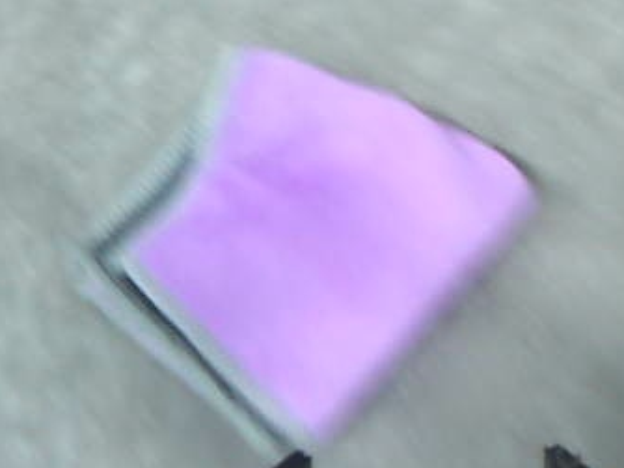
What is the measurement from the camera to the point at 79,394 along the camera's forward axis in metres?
0.310

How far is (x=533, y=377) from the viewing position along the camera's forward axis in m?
0.256

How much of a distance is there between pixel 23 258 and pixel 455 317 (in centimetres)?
17.4

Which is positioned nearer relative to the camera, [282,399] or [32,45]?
[282,399]

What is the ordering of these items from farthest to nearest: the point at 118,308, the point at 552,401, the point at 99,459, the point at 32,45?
the point at 32,45, the point at 118,308, the point at 99,459, the point at 552,401

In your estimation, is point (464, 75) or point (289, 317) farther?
point (464, 75)

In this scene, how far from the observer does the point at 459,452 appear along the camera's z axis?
25.4 centimetres

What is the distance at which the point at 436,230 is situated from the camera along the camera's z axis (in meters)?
0.271

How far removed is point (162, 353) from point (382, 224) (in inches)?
3.60

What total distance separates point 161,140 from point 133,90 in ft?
0.102

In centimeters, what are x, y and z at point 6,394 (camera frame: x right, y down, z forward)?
(-10.9, 5.8, 32.0)

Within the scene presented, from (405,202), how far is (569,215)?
0.056 meters

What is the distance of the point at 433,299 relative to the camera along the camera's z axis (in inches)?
10.46

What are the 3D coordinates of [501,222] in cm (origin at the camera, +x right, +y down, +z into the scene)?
(6.1, -0.4, 26.5)

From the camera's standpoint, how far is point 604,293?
0.260 meters

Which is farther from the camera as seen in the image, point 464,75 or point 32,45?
point 32,45

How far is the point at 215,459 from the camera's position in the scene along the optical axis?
28.2 centimetres

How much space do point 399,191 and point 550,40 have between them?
0.289 ft

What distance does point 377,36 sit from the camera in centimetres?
33.7

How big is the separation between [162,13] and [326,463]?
0.695 ft

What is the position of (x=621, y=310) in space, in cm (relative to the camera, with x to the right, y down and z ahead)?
(9.7, 2.4, 25.5)

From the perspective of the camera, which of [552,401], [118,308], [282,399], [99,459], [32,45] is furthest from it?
[32,45]

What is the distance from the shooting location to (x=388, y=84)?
325 mm
